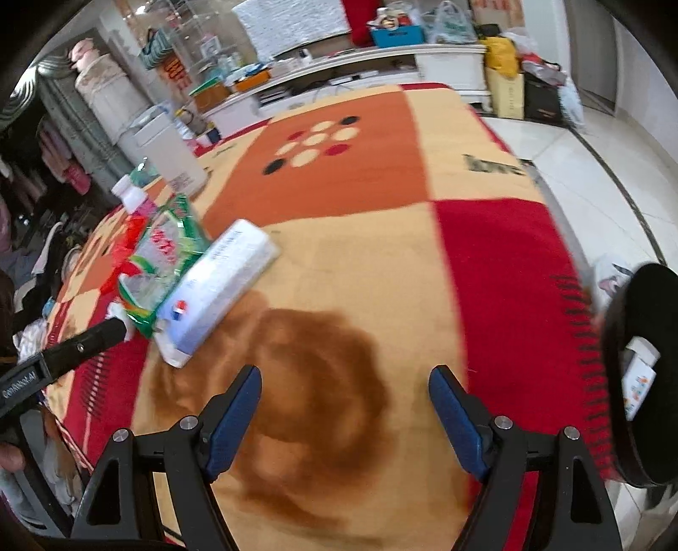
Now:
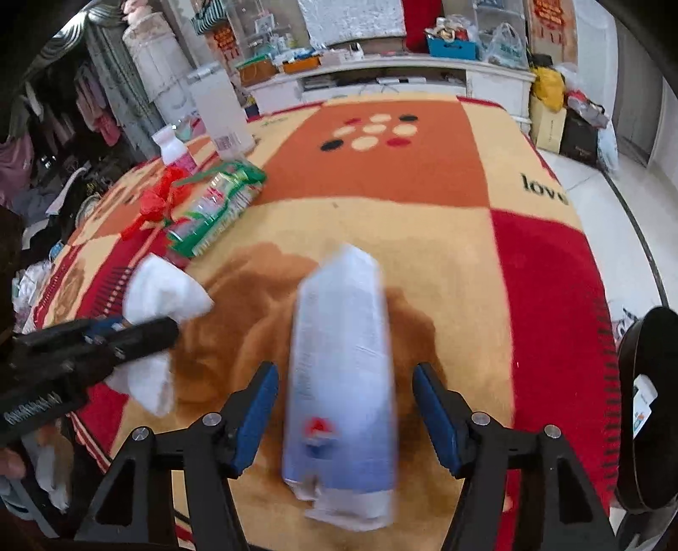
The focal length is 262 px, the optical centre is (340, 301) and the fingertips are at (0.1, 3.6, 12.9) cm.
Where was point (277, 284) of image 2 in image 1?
[232, 322]
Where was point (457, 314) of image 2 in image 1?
[405, 322]
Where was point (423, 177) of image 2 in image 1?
[363, 182]
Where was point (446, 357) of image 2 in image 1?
[398, 367]
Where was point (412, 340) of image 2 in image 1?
[364, 354]
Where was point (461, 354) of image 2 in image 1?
[413, 363]
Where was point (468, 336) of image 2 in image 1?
[419, 343]
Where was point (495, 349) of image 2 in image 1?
[449, 352]
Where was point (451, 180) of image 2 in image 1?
[392, 179]
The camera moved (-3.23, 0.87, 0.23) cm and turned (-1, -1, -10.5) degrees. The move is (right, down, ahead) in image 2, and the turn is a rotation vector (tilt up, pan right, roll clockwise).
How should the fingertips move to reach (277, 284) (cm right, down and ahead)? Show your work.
Same point in image 1: (232, 322)
Lens distortion: too large to triangulate
Depth: about 17.8 cm
Right of the camera = (x - centre x) * depth / focal length = (277 - 340) * 17.8 / 262 = -4.3 cm
Down from the camera = (y - centre y) * depth / focal length = (284 - 301) * 17.8 / 262 = -1.2 cm
From the fingertips = (right, down, depth) - fingertips = (-4.3, -1.2, 17.8) - (0.1, 3.6, 12.9) = (-4.4, -4.8, 4.9) cm
Would the fingertips close on that exact spot? no
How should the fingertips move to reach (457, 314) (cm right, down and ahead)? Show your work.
Same point in image 1: (405, 322)
Lens distortion: too large to triangulate
Depth: about 13.8 cm
Right of the camera: about 6.6 cm
Down from the camera: about 0.8 cm
From the fingertips = (right, down, depth) - fingertips = (6.6, 0.8, 13.8) - (0.1, 3.6, 12.9) = (6.5, -2.8, 0.9) cm
Would the fingertips close on that exact spot? no
